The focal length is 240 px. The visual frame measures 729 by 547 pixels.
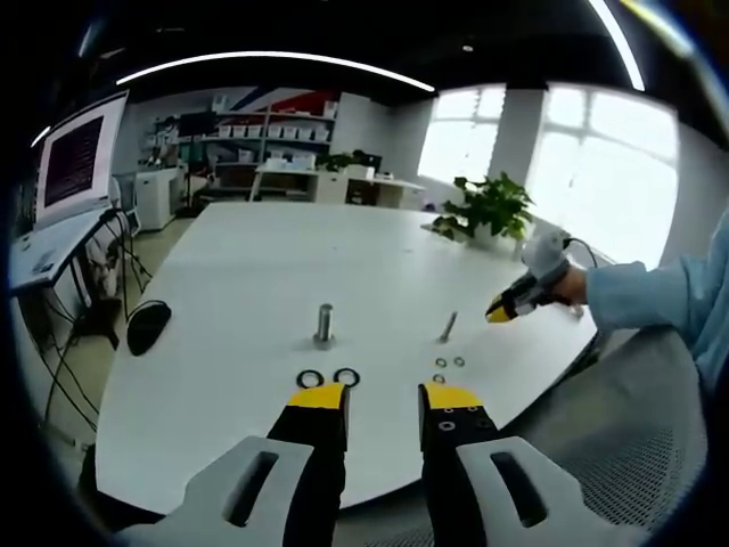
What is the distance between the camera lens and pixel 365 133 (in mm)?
5046

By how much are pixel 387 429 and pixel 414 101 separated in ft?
19.097

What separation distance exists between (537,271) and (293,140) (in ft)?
18.668

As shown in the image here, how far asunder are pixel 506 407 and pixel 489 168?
3.215 meters

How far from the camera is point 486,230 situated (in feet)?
3.308

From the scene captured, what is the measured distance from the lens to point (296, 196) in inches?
165.04

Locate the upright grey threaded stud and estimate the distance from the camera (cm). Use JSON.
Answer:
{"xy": [324, 323], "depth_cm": 33.0}

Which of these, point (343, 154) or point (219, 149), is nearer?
point (343, 154)

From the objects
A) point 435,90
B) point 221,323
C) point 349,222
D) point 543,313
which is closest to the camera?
point 221,323

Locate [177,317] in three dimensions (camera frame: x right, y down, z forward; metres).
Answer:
(-0.345, 0.067, 0.303)

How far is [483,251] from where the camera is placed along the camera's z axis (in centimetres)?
99.9

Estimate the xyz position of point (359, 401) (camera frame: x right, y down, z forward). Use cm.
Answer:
(-2.4, 15.4, 27.4)

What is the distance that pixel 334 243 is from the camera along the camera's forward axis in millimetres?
723

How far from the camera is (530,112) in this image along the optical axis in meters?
1.965

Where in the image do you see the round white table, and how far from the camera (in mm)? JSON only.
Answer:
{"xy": [251, 262], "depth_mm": 519}

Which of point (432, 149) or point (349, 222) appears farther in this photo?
point (432, 149)

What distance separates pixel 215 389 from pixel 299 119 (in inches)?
228.24

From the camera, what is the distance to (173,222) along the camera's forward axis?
2655 mm

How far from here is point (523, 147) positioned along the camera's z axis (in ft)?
7.192
